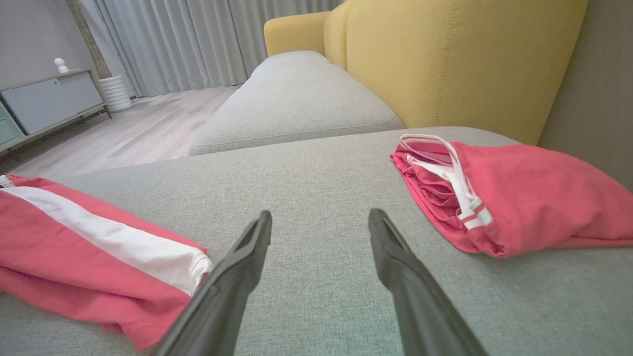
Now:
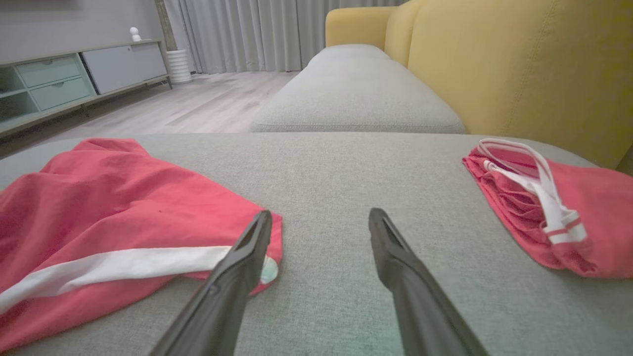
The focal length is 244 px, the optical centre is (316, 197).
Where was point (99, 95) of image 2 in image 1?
[27, 135]
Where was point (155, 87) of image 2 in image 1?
[92, 119]
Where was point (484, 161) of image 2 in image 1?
[407, 156]
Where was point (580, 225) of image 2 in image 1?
[484, 210]
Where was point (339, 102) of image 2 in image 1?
[278, 112]
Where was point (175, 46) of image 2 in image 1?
[108, 73]
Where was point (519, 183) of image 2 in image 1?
[436, 174]
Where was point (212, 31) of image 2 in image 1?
[148, 53]
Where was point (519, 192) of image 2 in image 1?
[438, 182]
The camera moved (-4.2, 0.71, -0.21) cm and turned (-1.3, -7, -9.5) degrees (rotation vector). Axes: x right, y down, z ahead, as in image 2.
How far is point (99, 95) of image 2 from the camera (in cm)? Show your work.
Match in image 1: (27, 135)
Lens distortion: too large to triangulate
Depth by eye ~ 191.8 cm
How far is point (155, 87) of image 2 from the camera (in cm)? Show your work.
Match in image 1: (92, 119)
Lens distortion: too large to triangulate
Depth by eye ~ 290.1 cm
